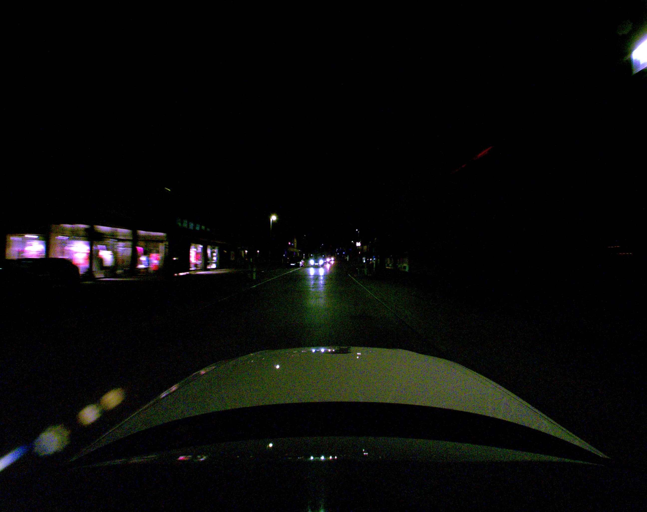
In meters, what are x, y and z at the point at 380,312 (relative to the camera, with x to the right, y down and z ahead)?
(1.47, 1.59, 6.78)

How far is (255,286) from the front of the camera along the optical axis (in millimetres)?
12747

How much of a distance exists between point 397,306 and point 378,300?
1.38 m

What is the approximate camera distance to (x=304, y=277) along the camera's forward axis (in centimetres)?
1845

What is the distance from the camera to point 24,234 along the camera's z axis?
14399 mm

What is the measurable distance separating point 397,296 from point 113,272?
1774 cm

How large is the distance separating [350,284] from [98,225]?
15.3 metres

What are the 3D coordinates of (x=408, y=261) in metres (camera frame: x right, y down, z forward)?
(7.09, 0.62, 21.31)

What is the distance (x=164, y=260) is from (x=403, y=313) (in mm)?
17581

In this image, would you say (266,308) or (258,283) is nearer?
(266,308)

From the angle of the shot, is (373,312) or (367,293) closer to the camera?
(373,312)

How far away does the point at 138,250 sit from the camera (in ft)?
57.0

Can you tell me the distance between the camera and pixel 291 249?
160ft

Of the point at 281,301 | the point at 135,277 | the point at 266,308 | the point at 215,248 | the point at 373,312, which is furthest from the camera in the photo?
the point at 215,248

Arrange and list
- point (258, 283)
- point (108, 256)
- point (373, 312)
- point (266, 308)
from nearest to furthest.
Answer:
point (373, 312), point (266, 308), point (258, 283), point (108, 256)

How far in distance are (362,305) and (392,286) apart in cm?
482

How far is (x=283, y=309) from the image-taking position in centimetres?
715

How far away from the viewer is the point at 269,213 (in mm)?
44547

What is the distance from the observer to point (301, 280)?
15935 mm

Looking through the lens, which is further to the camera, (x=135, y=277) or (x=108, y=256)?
(x=108, y=256)

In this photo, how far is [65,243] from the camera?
14.8 m

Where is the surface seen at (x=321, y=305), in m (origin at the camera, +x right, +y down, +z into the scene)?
(-0.21, 1.60, 7.70)

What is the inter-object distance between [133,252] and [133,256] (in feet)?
0.90
